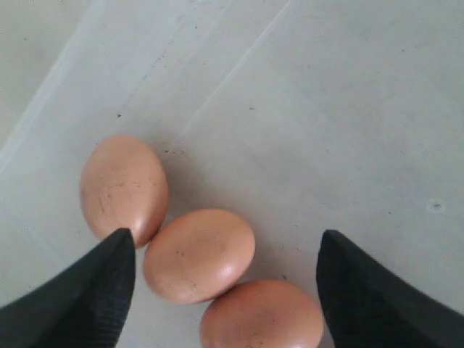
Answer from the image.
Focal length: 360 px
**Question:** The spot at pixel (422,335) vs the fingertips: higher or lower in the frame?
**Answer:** Lower.

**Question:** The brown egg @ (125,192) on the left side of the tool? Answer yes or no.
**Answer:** Yes.

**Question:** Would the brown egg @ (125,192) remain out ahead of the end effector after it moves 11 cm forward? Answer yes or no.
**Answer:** No.

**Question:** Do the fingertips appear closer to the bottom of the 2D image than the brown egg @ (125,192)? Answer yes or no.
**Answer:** Yes.

